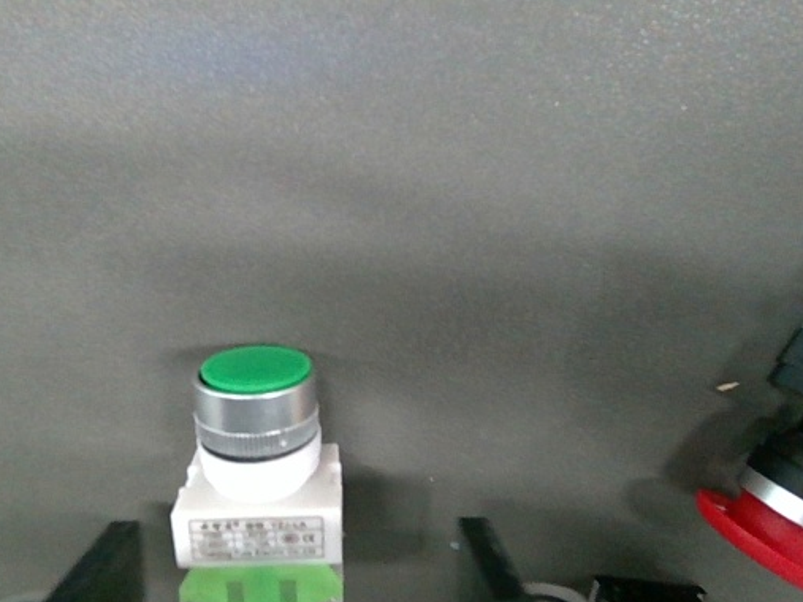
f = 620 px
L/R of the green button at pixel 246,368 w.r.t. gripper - left
